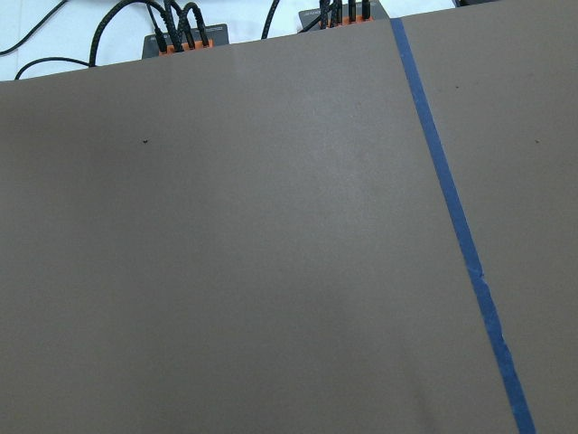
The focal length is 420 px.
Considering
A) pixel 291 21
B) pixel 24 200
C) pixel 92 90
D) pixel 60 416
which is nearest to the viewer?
pixel 60 416

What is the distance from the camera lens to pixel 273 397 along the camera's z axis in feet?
0.85

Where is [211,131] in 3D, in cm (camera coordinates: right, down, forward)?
(-6.1, -6.6, 32.6)

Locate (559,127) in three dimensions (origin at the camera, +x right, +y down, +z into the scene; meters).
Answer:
(0.206, -0.068, 0.318)

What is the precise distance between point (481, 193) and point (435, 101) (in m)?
0.08

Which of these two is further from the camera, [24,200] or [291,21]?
[291,21]

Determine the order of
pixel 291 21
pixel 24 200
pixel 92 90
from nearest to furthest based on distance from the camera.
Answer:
1. pixel 24 200
2. pixel 92 90
3. pixel 291 21

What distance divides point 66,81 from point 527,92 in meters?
0.37

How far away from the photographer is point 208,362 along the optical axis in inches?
10.49

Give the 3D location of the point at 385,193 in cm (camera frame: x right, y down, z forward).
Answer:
(6.9, -1.6, 30.3)

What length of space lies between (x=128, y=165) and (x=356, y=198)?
17.3 cm

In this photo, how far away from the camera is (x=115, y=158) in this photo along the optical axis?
320 mm

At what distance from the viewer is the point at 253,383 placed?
26.1 cm

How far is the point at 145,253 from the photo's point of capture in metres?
0.29

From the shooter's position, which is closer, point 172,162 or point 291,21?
point 172,162

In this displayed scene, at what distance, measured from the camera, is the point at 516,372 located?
25.9cm

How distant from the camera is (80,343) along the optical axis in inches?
10.73

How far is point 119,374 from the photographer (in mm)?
265

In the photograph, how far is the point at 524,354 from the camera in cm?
26.2

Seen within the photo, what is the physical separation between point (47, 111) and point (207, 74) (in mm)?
131

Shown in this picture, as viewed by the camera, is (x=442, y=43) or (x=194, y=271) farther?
(x=442, y=43)

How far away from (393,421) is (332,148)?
18.9cm

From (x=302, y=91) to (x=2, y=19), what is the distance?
0.42m
